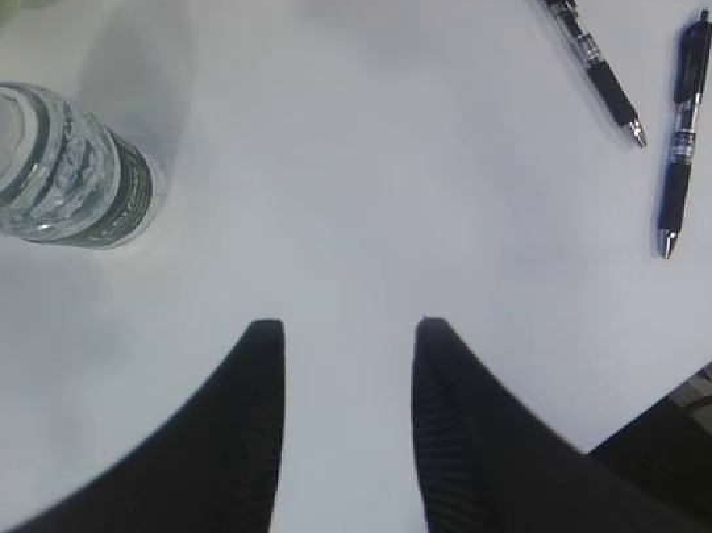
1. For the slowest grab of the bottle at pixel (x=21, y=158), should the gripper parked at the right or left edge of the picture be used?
right
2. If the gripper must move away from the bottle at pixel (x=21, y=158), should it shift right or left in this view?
right
